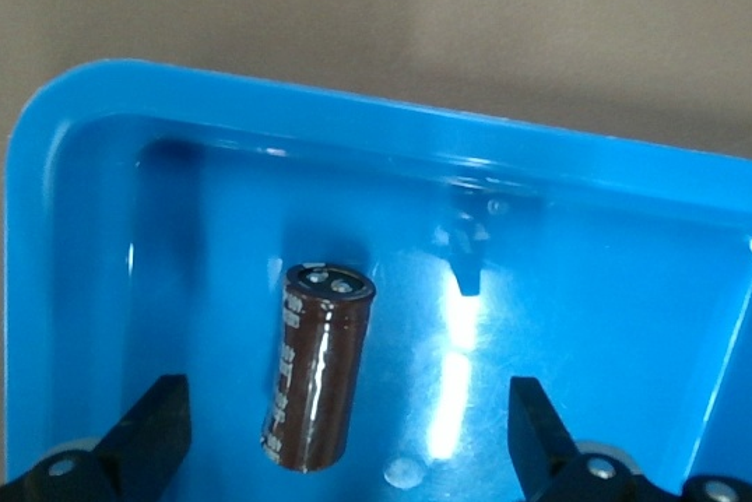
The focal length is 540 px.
How broad is the dark brown capacitor seen at (320,369), in centimetres? Tell me briefly.

The dark brown capacitor seen at (320,369): about 2.5 centimetres.

What's the overall length of the dark brown capacitor seen at (320,369), in centimetres? Tell me briefly.

Maybe 6.7 centimetres.

Q: distance between the tray seen at (352,113) and the dark brown capacitor seen at (320,369), in centimetres? Answer in a sentence.

My estimate is 7.8 centimetres.

